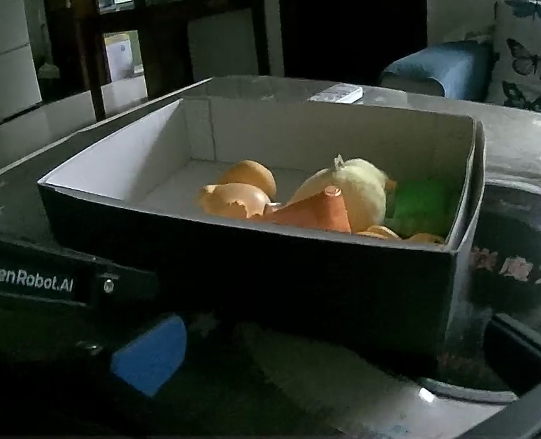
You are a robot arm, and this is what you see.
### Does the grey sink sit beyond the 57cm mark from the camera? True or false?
Not visible

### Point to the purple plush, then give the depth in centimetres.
No purple plush in this image

### Can you see a pale yellow plush? True or false?
True

